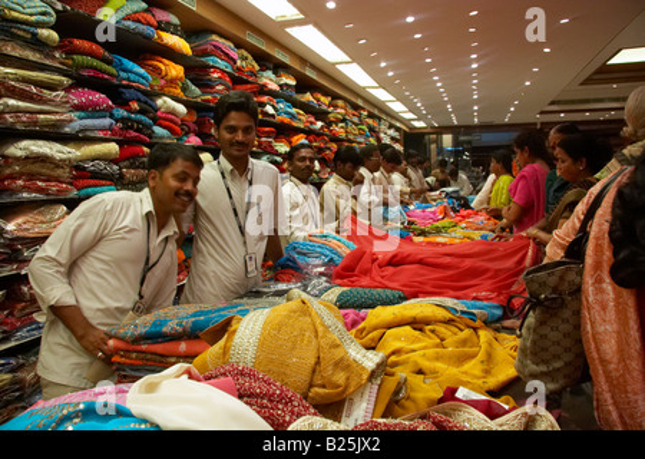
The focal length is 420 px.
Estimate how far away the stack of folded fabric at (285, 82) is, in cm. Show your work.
Edge pixels: (278, 68), (293, 95)
Physical size ≈ 41.8 cm
Size in the image = √((293 - 278)² + (95 - 68)²) = 31 px
Depth = focal length × physical size / size in the image = 420 × 41.8 / 31 = 566.3 cm
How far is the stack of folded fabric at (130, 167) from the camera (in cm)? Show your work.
Edge pixels: (130, 144), (130, 190)
Physical size ≈ 34.0 cm
Size in the image = 190 - 144 = 46 px
Depth = focal length × physical size / size in the image = 420 × 34.0 / 46 = 310.4 cm
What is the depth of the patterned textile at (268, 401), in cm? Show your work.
Edge pixels: (202, 375), (319, 415)
Physical size ≈ 28.0 cm
Size in the image = √((319 - 202)² + (415 - 375)²) = 124 px
Depth = focal length × physical size / size in the image = 420 × 28.0 / 124 = 94.8 cm
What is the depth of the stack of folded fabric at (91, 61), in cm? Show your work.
Edge pixels: (58, 47), (115, 69)
Physical size ≈ 39.7 cm
Size in the image = √((115 - 58)² + (69 - 47)²) = 61 px
Depth = focal length × physical size / size in the image = 420 × 39.7 / 61 = 273.3 cm
